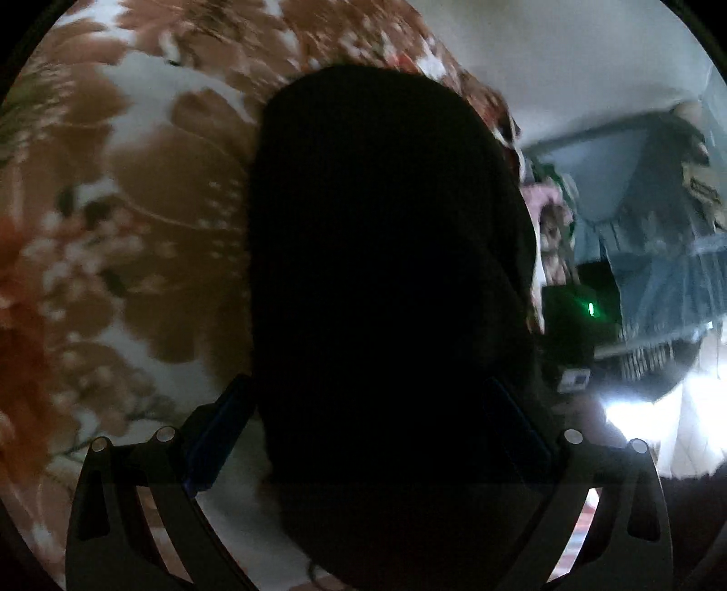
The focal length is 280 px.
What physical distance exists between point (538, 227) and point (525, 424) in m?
1.00

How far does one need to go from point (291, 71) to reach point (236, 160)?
0.14m

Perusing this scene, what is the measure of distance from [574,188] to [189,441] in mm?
1666

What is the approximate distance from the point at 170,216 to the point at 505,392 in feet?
0.53

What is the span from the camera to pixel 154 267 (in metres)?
0.09

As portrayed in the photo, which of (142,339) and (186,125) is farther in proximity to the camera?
(186,125)

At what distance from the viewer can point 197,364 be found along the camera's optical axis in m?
0.10

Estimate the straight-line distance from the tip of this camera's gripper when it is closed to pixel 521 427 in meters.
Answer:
0.08

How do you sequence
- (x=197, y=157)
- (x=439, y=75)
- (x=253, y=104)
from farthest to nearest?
(x=439, y=75) > (x=253, y=104) > (x=197, y=157)

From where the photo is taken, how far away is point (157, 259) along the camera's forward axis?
0.10m

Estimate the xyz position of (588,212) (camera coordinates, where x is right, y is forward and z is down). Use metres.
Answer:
(1.421, 1.308, -0.567)

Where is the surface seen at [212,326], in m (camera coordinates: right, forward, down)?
(-0.069, 0.111, 0.012)

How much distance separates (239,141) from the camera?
138 mm

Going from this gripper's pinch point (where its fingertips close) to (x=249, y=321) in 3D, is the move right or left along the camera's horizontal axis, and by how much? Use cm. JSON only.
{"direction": "left", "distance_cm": 5.7}

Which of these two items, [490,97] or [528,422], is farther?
[490,97]

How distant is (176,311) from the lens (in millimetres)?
99

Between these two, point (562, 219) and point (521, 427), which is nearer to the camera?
point (521, 427)

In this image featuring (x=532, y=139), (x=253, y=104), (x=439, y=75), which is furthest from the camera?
(x=532, y=139)

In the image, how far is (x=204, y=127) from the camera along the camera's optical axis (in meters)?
0.12

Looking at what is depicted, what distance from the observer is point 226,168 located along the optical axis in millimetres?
129

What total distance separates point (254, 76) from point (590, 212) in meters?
1.95

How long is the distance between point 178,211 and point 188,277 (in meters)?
0.03

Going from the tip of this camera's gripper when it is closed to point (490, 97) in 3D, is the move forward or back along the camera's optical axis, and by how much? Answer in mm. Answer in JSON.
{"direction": "forward", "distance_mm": 476}

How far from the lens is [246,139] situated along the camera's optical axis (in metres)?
0.14

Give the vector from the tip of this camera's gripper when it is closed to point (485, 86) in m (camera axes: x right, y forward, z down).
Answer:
(0.341, 0.446, -0.655)

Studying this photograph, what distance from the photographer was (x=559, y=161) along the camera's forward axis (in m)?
0.95

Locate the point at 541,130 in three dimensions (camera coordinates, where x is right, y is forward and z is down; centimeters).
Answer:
(68.6, 78.7, -66.7)
